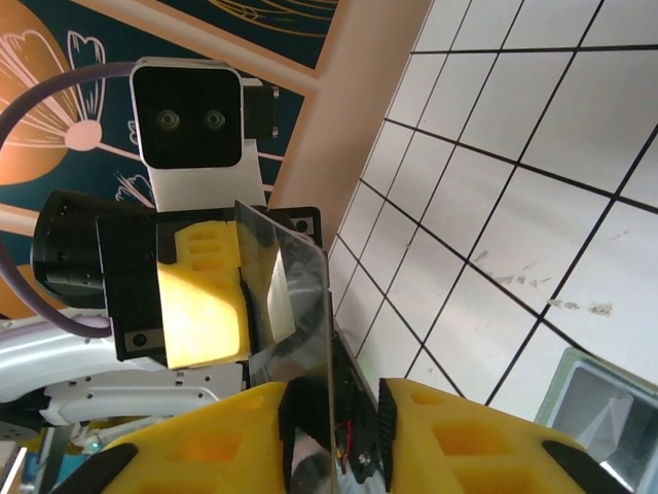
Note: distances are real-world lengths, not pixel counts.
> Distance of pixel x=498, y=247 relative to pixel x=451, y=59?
27.0 cm
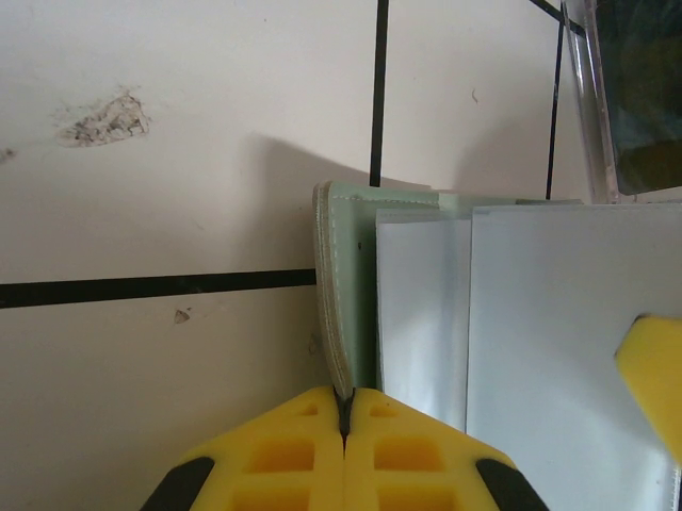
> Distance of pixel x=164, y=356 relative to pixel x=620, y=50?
20.4 cm
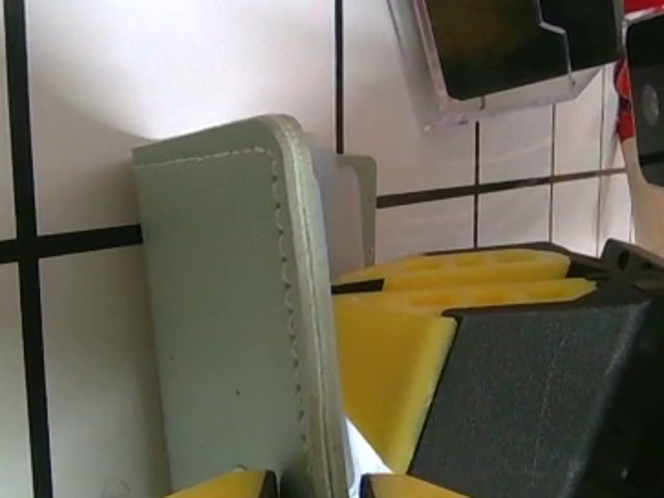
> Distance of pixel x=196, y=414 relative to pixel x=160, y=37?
7.5 cm
